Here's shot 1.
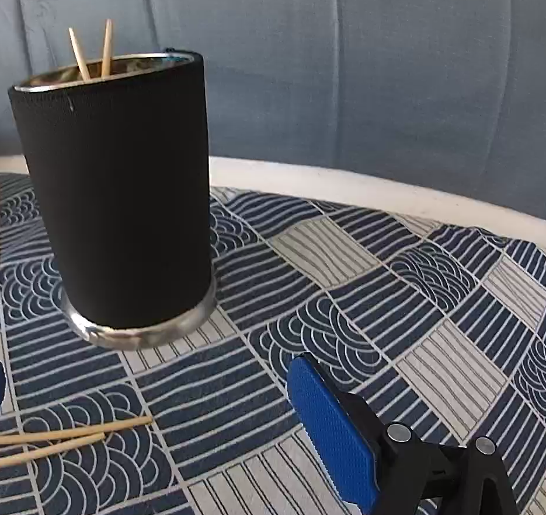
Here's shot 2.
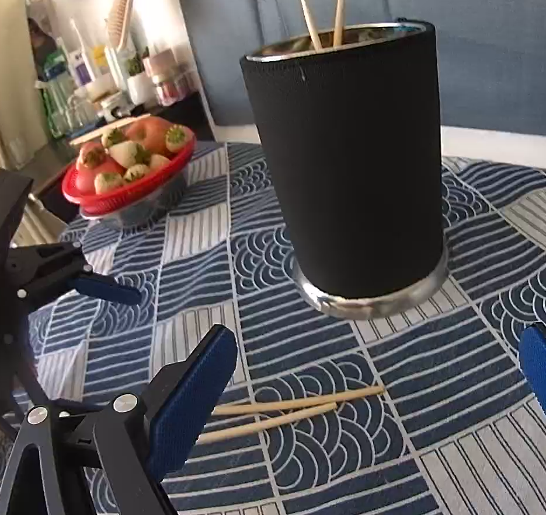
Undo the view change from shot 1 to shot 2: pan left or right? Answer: Right
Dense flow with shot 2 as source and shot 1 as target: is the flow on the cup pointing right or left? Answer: Left
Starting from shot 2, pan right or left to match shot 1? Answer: Right
